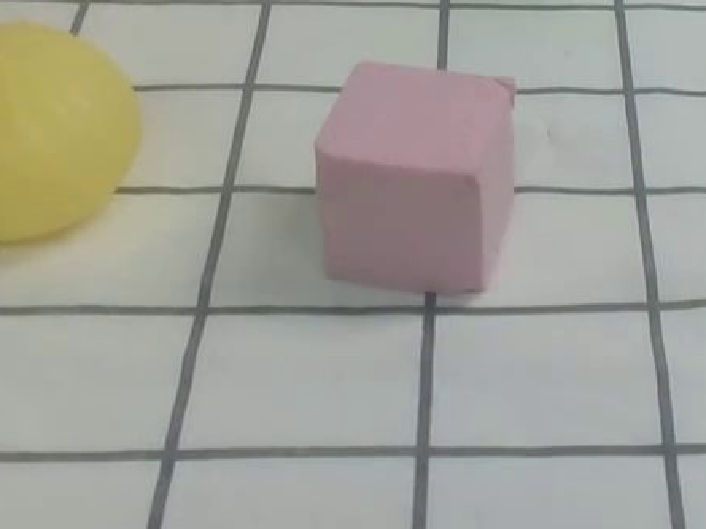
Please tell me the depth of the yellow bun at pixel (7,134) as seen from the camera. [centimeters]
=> Maybe 29.4 centimeters.
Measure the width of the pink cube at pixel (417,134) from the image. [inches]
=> Around 1.6 inches across.
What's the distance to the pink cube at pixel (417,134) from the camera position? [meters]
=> The camera is 0.292 meters from the pink cube at pixel (417,134).
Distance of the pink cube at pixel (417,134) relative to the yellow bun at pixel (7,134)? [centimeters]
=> About 8.3 centimeters.
